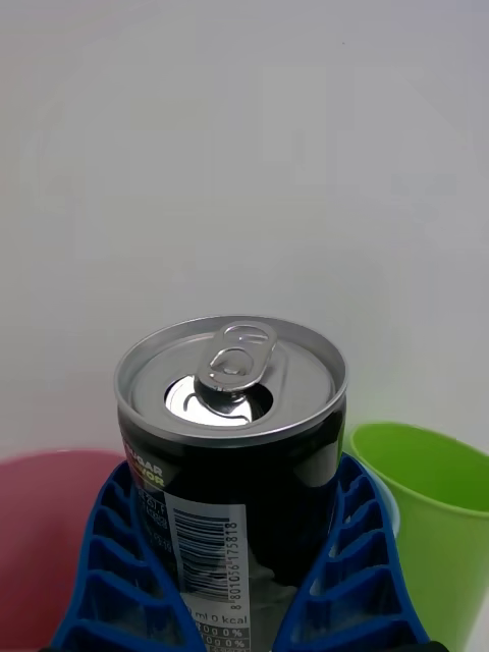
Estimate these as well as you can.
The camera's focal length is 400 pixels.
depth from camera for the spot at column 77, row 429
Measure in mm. 326 mm
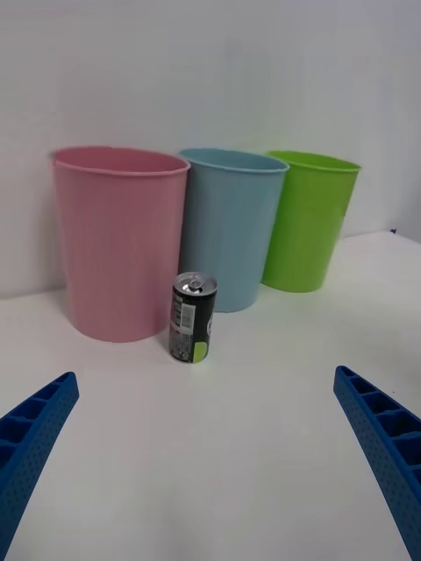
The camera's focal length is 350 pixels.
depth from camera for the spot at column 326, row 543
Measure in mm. 258 mm
